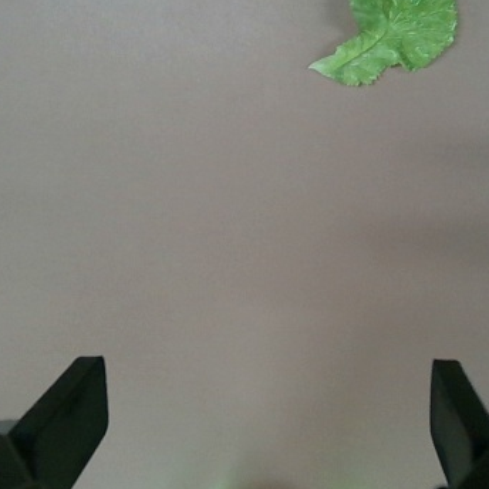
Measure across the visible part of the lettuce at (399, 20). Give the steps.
Real size ≈ 11.5 cm
Endpoints: (348, 2), (453, 40)
Size in the image = sqrt((453 - 348)^2 + (40 - 2)^2) = 112 px
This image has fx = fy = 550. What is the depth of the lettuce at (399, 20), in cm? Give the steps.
Distance = focal length * real size / size in the image = 550 * 11.5 / 112 = 56.5 cm
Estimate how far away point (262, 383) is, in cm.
66.3
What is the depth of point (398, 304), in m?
0.63
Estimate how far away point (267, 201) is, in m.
0.61
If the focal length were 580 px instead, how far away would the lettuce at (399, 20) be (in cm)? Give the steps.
Distance = focal length * real size / size in the image = 580 * 11.5 / 112 = 59.6 cm
